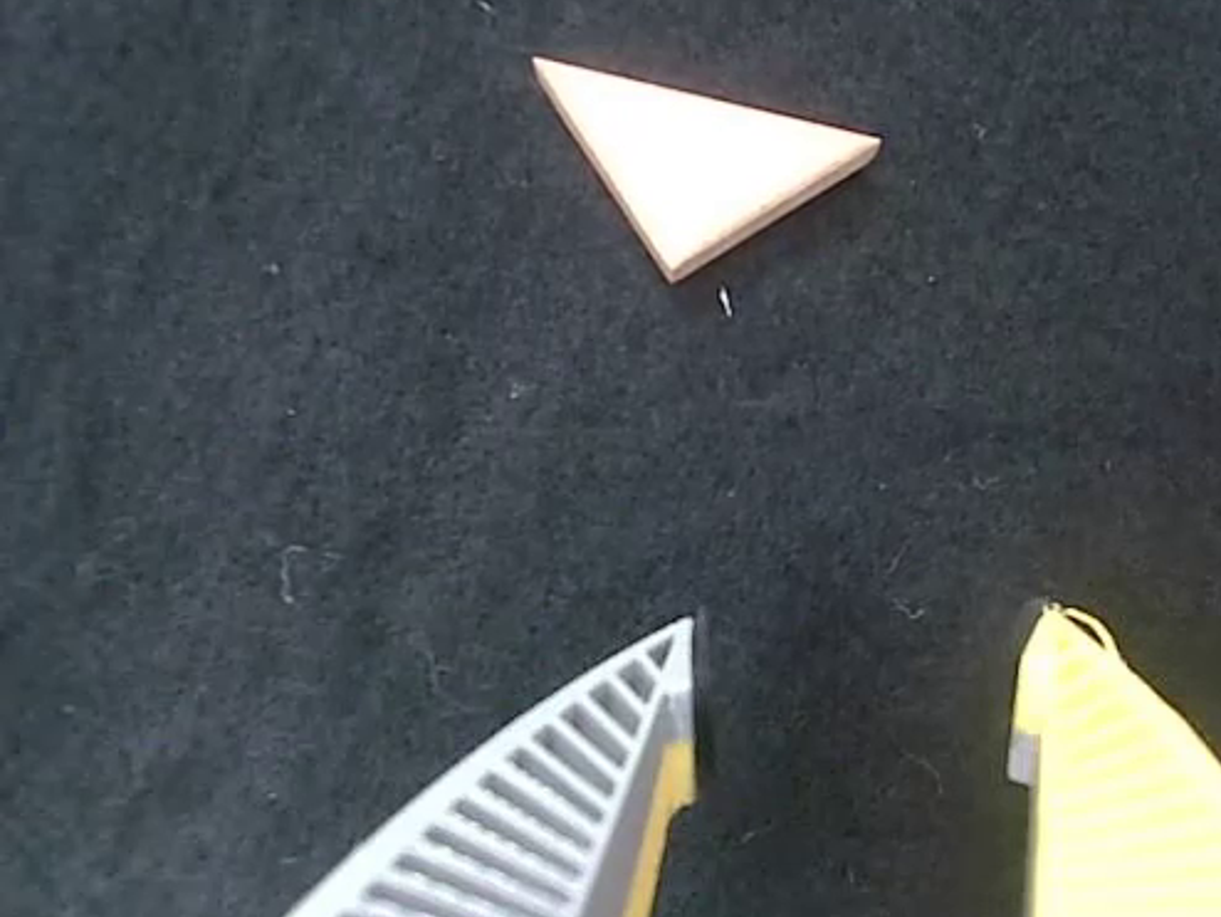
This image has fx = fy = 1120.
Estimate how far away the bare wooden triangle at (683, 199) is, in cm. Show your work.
Actual span ≈ 2.6 cm
Edge pixels: (665, 277), (707, 96)
Span in pixels = √((707 − 665)² + (277 − 96)²) = 186 px
Distance from the camera = focal length × actual span ÷ span in pixels = 1120 × 2.6 ÷ 186 = 15.7 cm
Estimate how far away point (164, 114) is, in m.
0.160
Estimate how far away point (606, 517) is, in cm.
15.7
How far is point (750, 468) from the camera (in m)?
0.159
